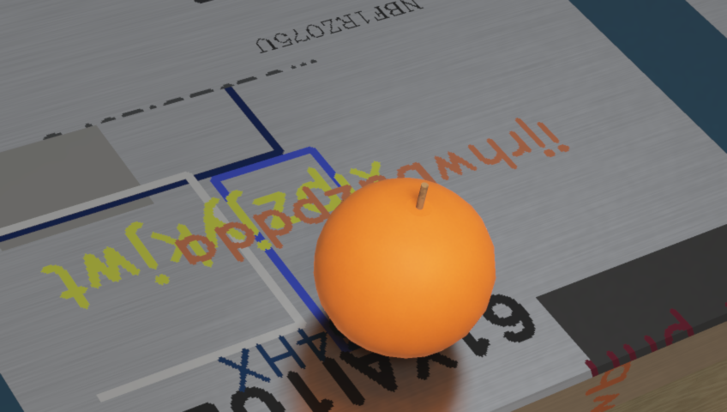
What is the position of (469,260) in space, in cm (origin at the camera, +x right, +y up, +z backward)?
(3.5, -1.8, -61.3)

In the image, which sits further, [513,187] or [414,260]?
[513,187]

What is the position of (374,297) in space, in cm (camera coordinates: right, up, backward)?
(0.4, -3.0, -60.7)

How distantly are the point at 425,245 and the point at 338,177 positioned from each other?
106 millimetres

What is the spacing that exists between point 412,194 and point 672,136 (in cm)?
17.6

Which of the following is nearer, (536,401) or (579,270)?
(536,401)

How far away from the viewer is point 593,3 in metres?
0.814

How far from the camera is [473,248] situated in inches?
24.23

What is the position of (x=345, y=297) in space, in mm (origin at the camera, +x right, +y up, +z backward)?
(-6, -30, -613)

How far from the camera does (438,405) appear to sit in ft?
2.069

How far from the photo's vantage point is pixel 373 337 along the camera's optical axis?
617 millimetres

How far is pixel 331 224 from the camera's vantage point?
624 mm

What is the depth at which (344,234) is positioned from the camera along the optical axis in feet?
2.018

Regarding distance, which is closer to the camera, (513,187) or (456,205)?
(456,205)

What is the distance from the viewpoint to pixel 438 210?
61.6 cm

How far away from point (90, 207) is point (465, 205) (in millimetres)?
142

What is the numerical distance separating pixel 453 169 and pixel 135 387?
0.556ft

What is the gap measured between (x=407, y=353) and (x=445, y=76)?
0.173 meters

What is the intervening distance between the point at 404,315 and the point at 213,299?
7.8 cm

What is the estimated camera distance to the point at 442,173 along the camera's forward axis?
2.351 feet

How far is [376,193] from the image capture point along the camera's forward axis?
622mm
